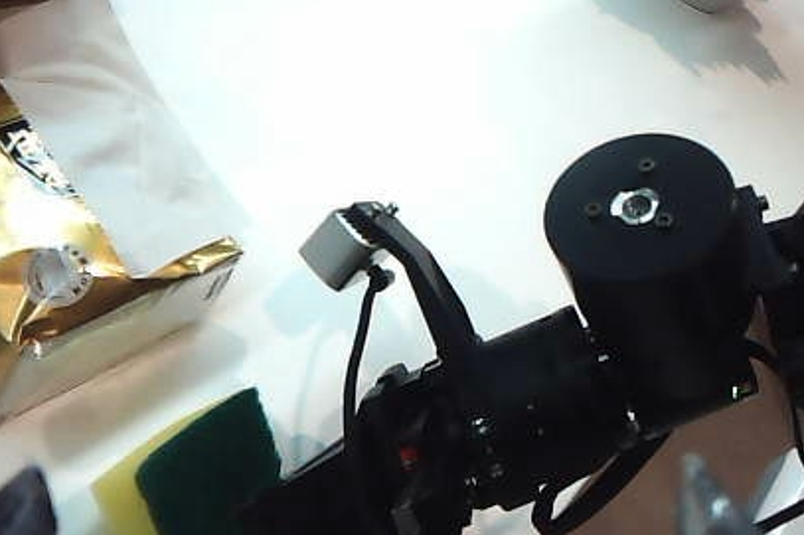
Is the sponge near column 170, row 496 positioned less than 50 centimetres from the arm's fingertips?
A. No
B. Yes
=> B. Yes
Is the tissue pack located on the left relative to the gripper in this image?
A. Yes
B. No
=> A. Yes
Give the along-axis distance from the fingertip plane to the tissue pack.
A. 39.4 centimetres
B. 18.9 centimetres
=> B. 18.9 centimetres
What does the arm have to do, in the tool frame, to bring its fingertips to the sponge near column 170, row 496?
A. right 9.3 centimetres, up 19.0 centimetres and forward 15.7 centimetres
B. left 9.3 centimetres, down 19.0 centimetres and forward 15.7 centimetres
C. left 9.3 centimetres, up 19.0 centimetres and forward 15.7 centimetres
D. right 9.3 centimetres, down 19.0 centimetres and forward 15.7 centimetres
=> B. left 9.3 centimetres, down 19.0 centimetres and forward 15.7 centimetres
